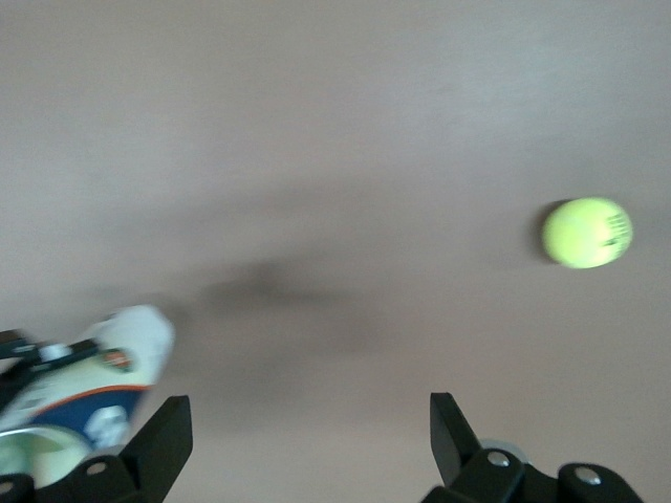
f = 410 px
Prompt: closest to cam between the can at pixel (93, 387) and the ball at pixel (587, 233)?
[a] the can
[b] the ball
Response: [a] the can

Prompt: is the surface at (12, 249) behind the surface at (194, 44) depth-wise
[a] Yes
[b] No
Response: [a] Yes

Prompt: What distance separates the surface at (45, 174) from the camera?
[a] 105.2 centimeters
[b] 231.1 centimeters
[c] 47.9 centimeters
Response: [c] 47.9 centimeters

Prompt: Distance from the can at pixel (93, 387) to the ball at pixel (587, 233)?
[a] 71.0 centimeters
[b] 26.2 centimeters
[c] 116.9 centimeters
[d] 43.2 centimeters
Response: [d] 43.2 centimeters

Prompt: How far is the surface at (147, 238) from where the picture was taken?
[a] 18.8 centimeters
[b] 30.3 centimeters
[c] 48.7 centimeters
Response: [c] 48.7 centimeters

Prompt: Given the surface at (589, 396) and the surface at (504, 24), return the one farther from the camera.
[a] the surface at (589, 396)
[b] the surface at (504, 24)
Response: [a] the surface at (589, 396)

